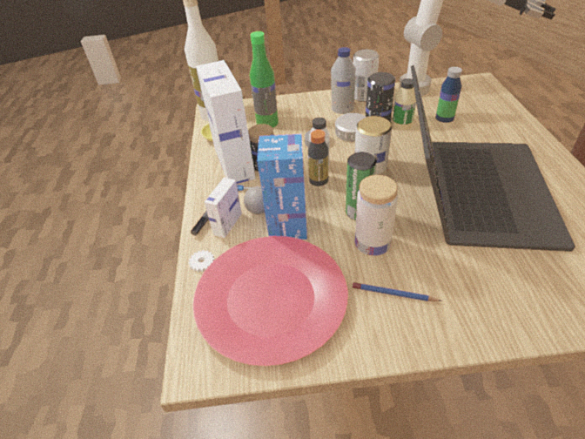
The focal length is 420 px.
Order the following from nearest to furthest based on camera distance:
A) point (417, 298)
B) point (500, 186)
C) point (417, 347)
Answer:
point (417, 347) → point (417, 298) → point (500, 186)

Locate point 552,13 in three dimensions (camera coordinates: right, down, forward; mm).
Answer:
(751, -595, 1217)

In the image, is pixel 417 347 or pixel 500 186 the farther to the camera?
pixel 500 186

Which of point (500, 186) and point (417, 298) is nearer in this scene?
point (417, 298)

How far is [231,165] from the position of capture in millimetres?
904

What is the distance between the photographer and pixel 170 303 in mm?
1705

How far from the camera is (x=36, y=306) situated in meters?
1.737

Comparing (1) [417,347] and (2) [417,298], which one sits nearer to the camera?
(1) [417,347]

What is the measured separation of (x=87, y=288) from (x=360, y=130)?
1.448 metres

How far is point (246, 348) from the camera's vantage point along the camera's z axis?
0.637 m

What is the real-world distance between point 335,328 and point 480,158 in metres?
0.542

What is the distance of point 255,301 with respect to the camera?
0.707 meters

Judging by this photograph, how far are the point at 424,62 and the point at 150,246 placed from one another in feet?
4.625

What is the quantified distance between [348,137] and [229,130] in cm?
31.5

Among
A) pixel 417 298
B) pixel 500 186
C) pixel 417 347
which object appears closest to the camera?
pixel 417 347

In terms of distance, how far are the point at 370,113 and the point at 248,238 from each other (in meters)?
0.467

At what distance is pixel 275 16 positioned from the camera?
267.8 centimetres

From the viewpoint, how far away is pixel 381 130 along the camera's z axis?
0.863 metres

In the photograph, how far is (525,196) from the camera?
2.752 ft

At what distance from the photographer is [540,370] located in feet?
4.653

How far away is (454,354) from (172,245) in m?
1.537

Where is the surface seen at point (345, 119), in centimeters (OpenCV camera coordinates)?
(13.0, -24.7, 104.0)

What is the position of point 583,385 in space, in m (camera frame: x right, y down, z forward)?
(0.949, 0.540, 1.375)
